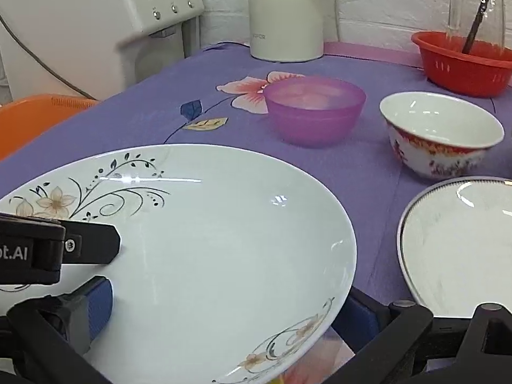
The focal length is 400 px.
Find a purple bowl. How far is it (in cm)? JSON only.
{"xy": [310, 111], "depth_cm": 33.8}
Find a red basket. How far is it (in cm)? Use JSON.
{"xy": [471, 75], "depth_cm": 45.4}
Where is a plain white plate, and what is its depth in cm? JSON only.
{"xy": [476, 242], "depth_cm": 22.6}
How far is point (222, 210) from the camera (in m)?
0.173
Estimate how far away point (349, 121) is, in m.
0.349
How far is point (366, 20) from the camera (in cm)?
65.8
